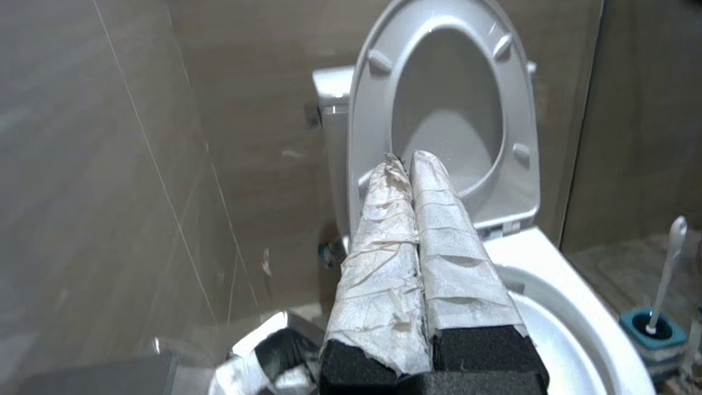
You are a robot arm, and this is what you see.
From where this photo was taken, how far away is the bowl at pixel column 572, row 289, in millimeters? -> 686 millimeters
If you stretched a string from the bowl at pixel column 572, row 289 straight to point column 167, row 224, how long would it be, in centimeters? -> 65.9 centimeters
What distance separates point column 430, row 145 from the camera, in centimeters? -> 76.0 centimeters
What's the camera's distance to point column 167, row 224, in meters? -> 0.624 meters
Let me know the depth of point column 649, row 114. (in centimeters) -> 106.3 centimeters
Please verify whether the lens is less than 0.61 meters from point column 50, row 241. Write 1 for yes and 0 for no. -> 1
